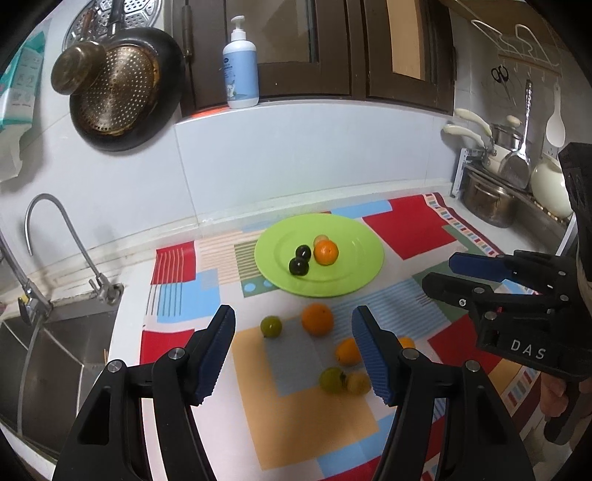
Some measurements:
the orange fruit at (x=317, y=316) physical width (cm)	3.7
estimated 3D distance, the orange fruit at (x=317, y=316) to the steel pot at (x=485, y=199) (cm)	55.6
the green fruit at (x=332, y=379)-the green plate at (x=358, y=262) closer to camera	green fruit
